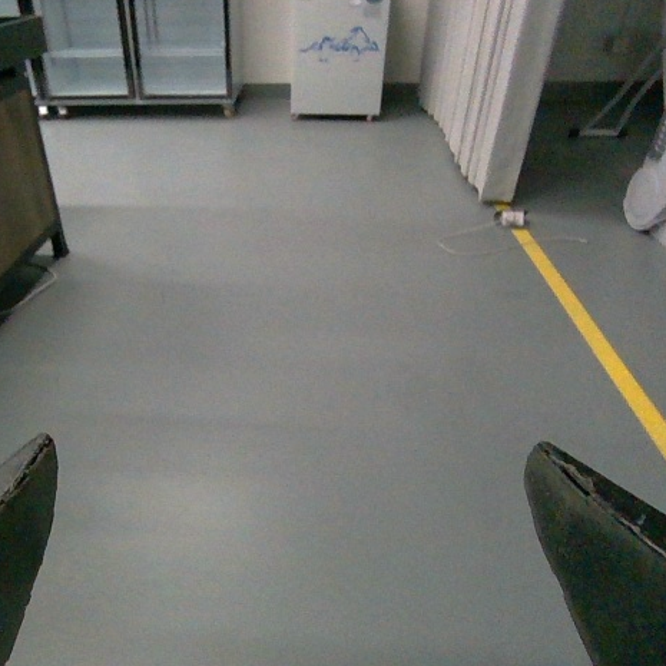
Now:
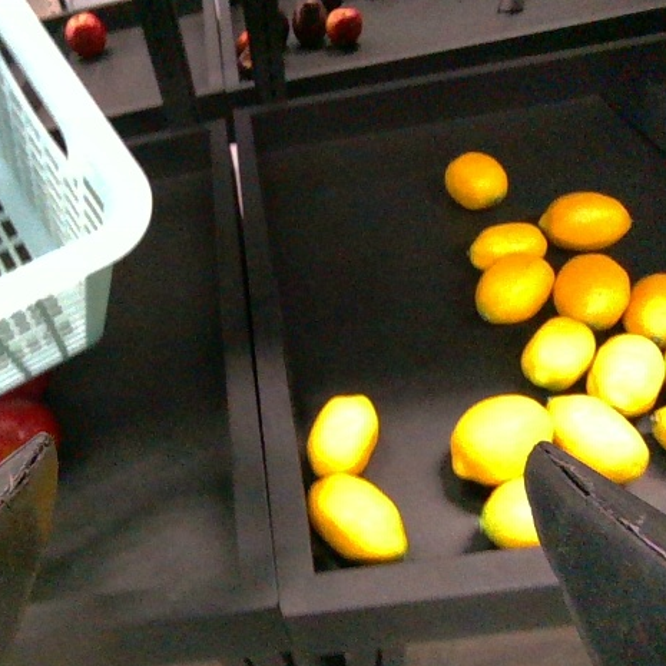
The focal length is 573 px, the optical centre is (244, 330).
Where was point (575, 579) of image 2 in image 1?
on the gripper
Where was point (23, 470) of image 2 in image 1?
on the gripper
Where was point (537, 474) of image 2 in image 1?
on the gripper
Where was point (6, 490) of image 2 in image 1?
on the gripper
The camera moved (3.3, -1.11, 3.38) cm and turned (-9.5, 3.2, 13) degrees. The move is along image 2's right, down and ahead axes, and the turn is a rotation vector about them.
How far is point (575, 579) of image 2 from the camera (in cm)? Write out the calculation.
Same point in image 1: it moves with the camera, so can't triangulate
Estimated depth ≈ 8.8 cm
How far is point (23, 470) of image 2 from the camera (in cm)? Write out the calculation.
Same point in image 1: it moves with the camera, so can't triangulate
Estimated depth ≈ 8.7 cm
